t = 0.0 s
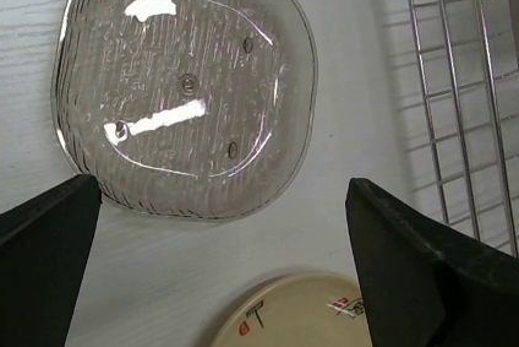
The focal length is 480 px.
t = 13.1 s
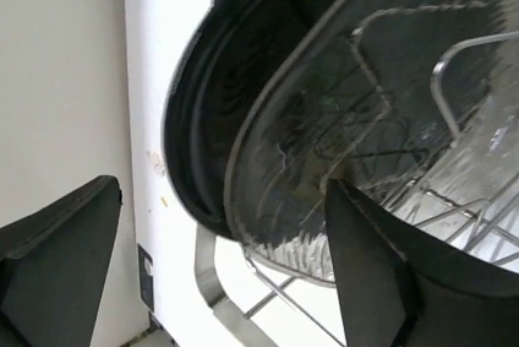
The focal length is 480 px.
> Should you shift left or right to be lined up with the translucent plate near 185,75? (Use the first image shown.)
left
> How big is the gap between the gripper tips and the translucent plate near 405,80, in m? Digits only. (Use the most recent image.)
0.087
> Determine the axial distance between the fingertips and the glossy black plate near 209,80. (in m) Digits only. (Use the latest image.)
0.030
